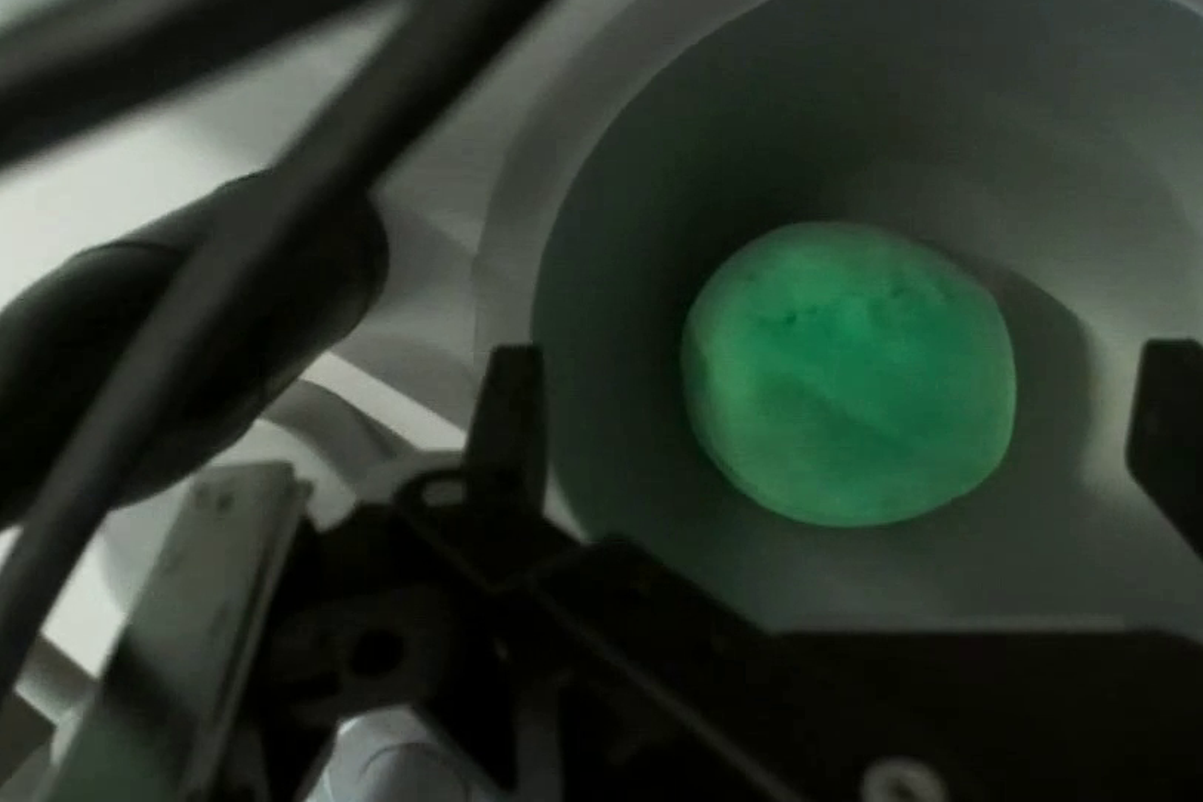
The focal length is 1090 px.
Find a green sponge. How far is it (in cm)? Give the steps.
Location: (851, 389)
Edges: (682, 375), (1014, 375)
Size in pixels = 1014 - 682 = 332 px
Actual size ≈ 6.1 cm
Depth = focal length · actual size / size in pixels = 1090 · 6.1 / 332 = 20.0 cm
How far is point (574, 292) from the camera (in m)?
0.202
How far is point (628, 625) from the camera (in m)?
0.090
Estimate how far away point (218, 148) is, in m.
0.200
